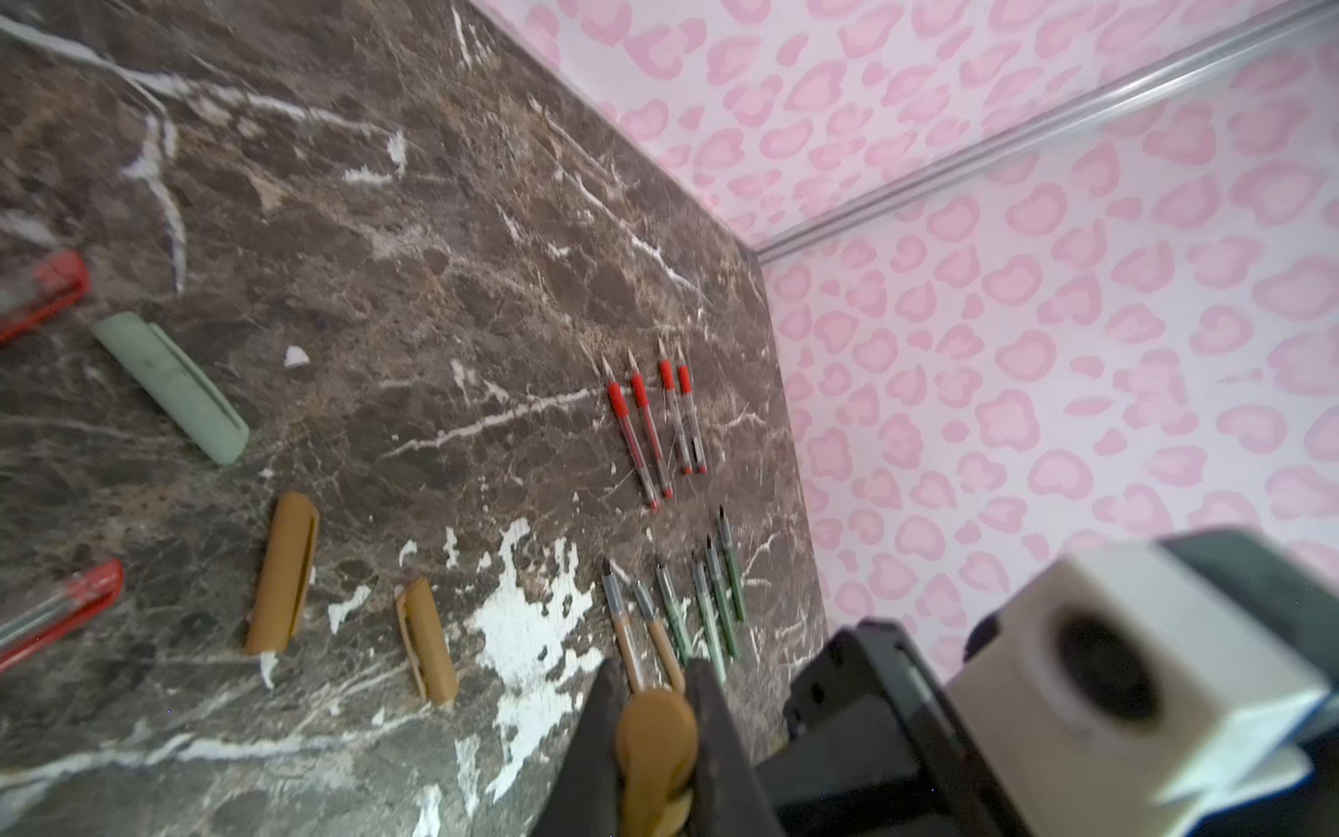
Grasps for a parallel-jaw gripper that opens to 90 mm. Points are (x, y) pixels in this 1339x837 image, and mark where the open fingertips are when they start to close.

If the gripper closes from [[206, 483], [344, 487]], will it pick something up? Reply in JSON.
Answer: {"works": false, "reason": "slips"}

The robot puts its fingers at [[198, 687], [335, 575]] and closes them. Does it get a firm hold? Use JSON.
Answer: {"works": false, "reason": "slips"}

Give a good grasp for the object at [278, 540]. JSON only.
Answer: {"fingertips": [[225, 567], [332, 568]]}

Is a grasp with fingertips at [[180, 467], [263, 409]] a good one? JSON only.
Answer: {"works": true}

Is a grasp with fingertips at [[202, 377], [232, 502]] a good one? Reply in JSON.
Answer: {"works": false, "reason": "finger_hits_object"}

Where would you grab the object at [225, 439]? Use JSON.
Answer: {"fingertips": [[137, 468], [282, 415]]}

